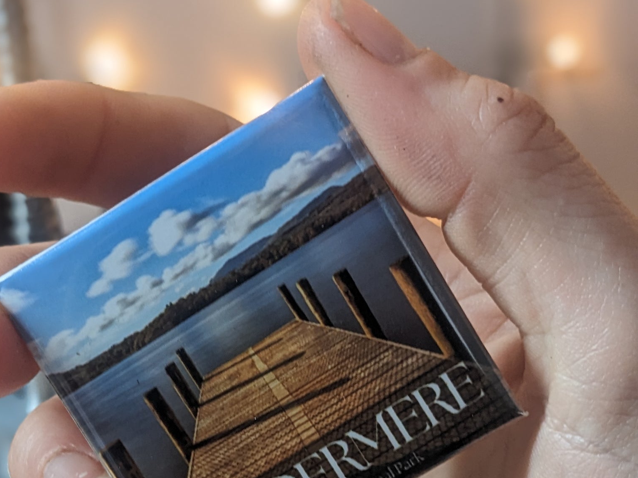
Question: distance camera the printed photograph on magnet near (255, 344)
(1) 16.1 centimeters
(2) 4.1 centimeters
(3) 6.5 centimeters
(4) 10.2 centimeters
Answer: (1) 16.1 centimeters

